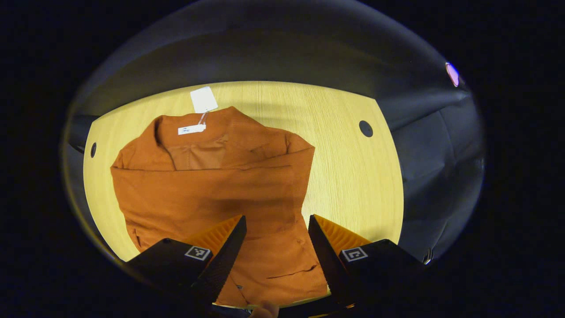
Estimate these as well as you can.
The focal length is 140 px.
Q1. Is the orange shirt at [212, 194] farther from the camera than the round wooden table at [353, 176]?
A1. no

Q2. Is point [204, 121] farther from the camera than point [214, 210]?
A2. yes

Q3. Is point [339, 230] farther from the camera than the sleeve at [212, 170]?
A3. no

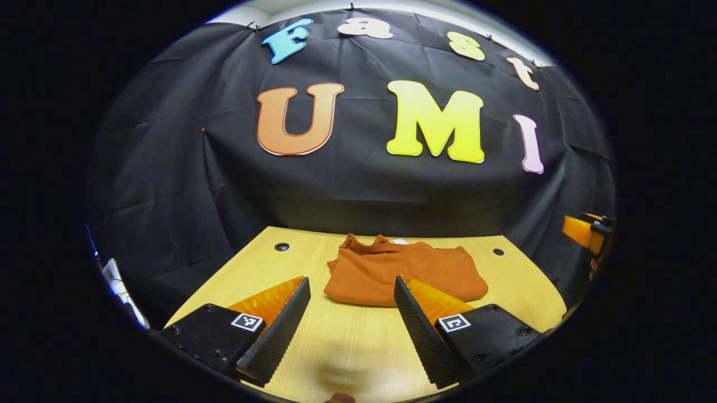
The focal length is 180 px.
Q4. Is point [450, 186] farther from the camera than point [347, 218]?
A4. no

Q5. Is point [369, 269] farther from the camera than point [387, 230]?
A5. no

